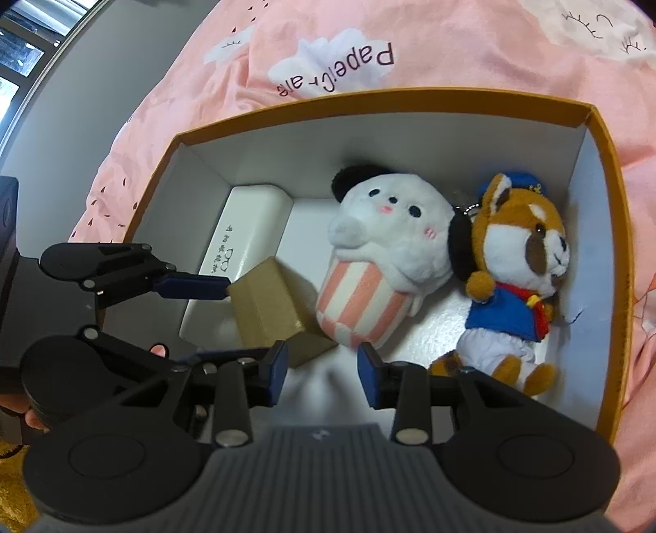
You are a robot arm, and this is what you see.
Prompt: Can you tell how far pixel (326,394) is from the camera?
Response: Approx. 218 mm

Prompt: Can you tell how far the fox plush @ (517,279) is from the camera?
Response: Approx. 131 mm

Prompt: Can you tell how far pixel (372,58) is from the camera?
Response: Approx. 210 mm

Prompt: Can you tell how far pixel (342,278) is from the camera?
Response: Approx. 173 mm

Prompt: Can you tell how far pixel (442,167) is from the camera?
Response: Approx. 168 mm

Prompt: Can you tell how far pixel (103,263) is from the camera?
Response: Approx. 158 mm

